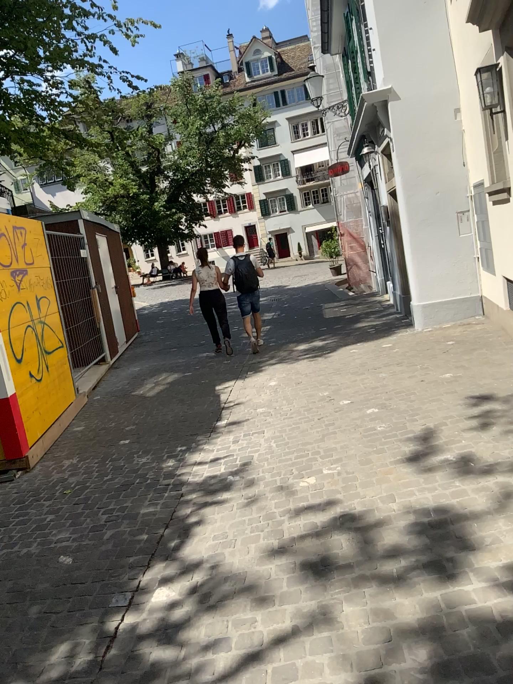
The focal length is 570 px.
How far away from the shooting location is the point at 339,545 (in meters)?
2.62

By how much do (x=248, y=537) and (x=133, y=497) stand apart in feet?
3.73

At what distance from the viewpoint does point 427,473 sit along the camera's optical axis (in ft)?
10.2

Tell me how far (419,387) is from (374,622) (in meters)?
2.77

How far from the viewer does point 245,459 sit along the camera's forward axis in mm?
4055

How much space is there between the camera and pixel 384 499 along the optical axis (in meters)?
2.94

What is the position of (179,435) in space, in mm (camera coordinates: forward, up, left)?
(4906, -820, 674)

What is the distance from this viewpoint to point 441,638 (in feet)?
6.23

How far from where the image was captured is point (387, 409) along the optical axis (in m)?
4.31

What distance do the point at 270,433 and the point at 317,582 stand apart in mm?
2149

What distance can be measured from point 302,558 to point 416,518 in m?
0.57

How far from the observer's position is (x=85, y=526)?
11.2ft

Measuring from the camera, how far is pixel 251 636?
7.07 feet

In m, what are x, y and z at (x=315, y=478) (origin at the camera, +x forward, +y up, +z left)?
(3.43, -0.83, -0.35)

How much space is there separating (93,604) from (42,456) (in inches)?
97.9

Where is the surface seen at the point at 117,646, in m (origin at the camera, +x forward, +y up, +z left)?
(2.29, -1.23, 0.56)

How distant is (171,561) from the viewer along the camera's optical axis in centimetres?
286
